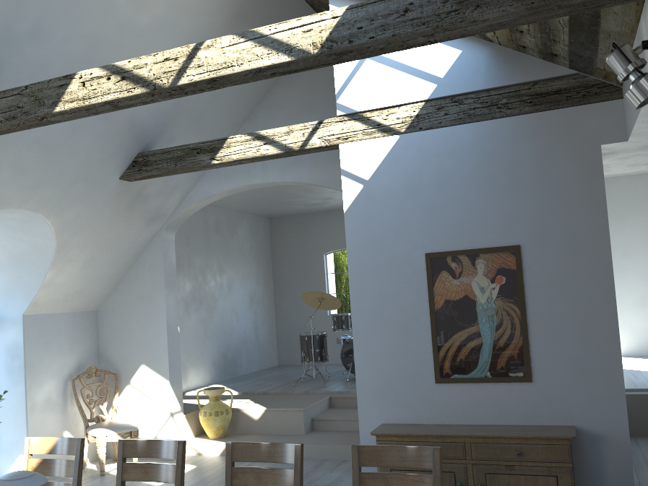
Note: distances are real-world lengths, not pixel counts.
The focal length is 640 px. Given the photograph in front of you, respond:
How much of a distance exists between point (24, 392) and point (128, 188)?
249cm

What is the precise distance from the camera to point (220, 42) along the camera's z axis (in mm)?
3733

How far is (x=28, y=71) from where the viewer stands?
4696mm

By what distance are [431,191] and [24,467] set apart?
356 cm

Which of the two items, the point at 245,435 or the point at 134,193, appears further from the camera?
the point at 245,435

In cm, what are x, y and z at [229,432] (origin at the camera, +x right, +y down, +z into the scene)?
(-119, 239, 799)

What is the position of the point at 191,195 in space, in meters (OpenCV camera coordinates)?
(-1.56, -0.56, 7.53)

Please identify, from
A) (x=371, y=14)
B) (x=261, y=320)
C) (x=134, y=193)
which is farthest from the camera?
(x=261, y=320)

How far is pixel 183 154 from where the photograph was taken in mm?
6126

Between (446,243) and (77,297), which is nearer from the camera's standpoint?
(446,243)

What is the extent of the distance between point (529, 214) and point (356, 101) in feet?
5.66

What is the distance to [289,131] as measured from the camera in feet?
18.8

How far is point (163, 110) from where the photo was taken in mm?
6132

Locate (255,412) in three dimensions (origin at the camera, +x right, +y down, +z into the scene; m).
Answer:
(-0.85, 2.10, 7.88)

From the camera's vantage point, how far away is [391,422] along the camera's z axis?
5.24m

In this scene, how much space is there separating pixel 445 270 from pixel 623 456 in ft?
6.05

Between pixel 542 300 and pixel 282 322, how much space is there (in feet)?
27.1

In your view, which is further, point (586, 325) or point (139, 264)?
point (139, 264)

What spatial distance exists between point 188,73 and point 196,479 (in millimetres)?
4435

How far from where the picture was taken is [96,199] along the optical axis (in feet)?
20.8

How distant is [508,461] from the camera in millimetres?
4590

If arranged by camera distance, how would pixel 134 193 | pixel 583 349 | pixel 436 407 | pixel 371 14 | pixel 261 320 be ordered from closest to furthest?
pixel 371 14
pixel 583 349
pixel 436 407
pixel 134 193
pixel 261 320

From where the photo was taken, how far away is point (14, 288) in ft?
22.5
